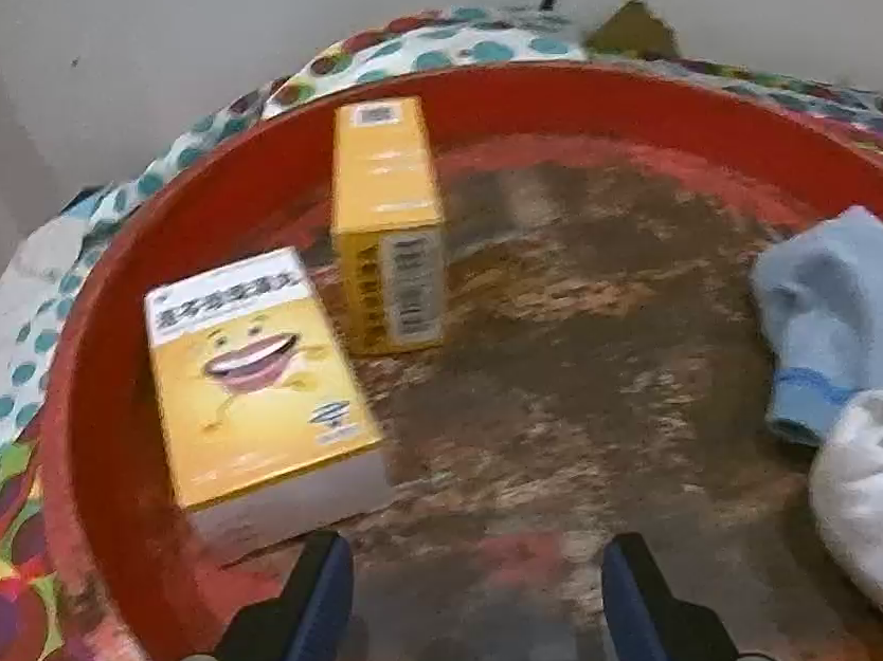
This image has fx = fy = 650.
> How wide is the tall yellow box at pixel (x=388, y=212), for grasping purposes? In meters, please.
0.031 meters
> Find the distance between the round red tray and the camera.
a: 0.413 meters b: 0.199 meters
b: 0.199 meters
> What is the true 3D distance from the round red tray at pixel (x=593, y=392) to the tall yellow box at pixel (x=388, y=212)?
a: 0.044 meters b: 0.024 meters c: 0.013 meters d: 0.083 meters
d: 0.083 meters
